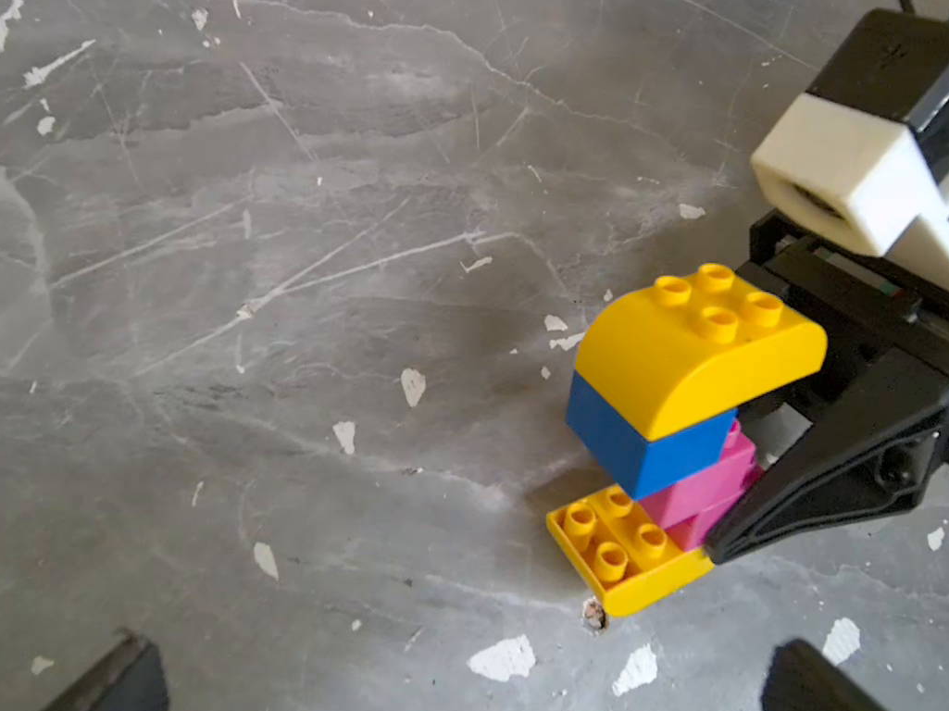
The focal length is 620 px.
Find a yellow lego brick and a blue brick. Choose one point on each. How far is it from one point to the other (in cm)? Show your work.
Yellow lego brick: pixel (693, 345), depth ≈ 15.8 cm
Blue brick: pixel (644, 465), depth ≈ 16.1 cm
Difference across the image ≈ 3.1 cm
Depth difference = 16.1 − 15.8 = 0.3 cm
Distance = √(difference across the image² + depth difference²) = √(3.1² + 0.3²) = 3.1 cm
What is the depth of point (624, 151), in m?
0.305
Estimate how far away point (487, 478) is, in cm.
22.1
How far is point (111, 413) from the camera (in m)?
0.192
